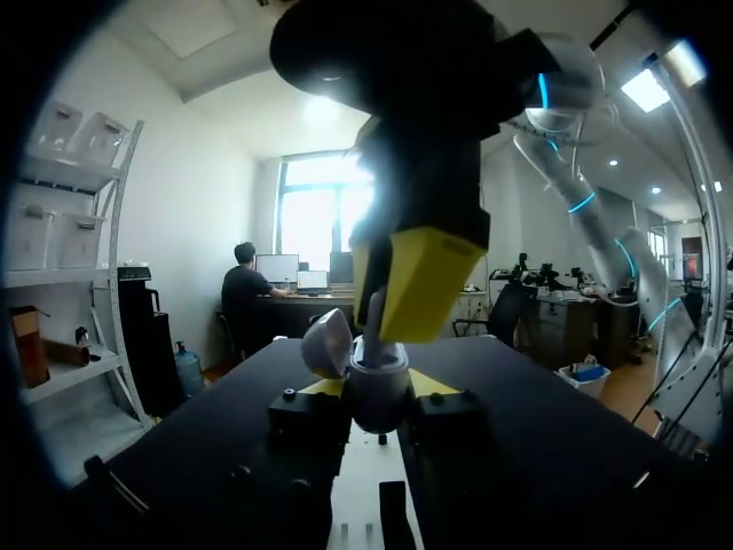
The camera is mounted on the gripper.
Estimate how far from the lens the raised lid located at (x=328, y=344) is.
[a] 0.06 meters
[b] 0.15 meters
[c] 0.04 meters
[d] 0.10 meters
d
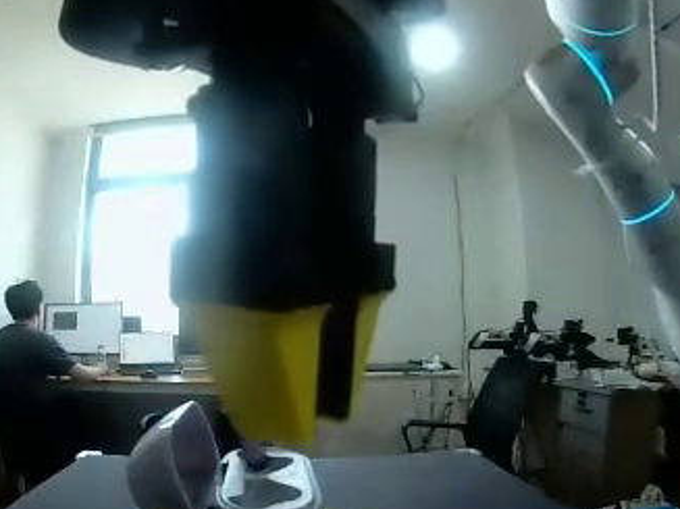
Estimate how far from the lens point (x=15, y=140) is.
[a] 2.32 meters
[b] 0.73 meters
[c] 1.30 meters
a
